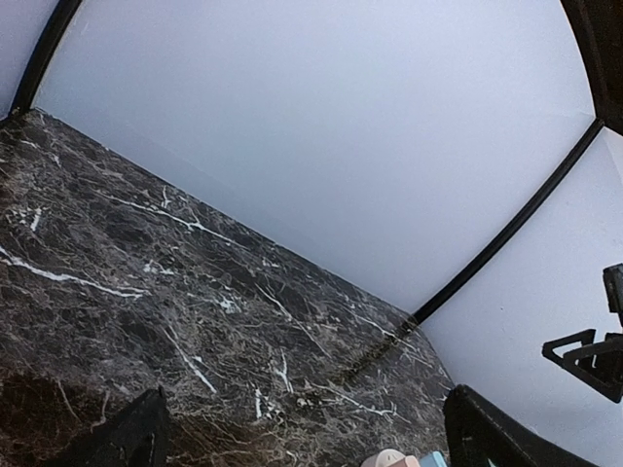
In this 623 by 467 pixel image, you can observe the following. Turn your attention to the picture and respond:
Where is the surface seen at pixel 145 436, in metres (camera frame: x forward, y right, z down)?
(0.075, -0.044, 0.056)

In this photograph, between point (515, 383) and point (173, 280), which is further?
point (515, 383)

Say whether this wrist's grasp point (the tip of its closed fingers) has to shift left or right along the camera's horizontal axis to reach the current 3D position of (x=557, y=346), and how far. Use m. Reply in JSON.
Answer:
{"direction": "right", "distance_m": 0.313}

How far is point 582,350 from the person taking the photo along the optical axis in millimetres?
230

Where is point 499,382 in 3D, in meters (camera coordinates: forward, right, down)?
(0.755, 0.546, 0.411)

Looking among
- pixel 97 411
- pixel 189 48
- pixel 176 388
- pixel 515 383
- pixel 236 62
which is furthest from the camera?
pixel 515 383

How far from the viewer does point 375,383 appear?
531mm

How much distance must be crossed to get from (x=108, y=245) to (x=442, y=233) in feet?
2.625

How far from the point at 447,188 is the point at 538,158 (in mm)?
362

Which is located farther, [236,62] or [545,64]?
[545,64]

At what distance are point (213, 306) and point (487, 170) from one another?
2.474 feet

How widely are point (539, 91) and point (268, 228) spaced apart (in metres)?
0.793

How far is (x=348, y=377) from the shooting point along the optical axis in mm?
492

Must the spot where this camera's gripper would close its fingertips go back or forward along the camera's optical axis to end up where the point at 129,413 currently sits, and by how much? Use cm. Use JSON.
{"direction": "back", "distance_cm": 2.0}

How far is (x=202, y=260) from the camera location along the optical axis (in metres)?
0.470

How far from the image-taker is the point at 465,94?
2.100 feet

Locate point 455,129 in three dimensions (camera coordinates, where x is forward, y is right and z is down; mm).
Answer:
(686, 347, -240)

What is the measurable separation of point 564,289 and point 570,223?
20.9 centimetres

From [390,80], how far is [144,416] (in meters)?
0.655

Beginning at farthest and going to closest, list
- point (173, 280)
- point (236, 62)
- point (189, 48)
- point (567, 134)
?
1. point (567, 134)
2. point (236, 62)
3. point (189, 48)
4. point (173, 280)

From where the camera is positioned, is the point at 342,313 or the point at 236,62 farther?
the point at 342,313

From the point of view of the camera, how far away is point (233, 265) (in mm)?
517

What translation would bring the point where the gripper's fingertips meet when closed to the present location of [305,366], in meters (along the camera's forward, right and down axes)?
(0.352, 0.000, 0.130)

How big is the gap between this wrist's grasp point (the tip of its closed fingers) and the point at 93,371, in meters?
0.234

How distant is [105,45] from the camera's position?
1.387ft

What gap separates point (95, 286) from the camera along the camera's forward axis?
295mm

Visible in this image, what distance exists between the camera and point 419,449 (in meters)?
0.449
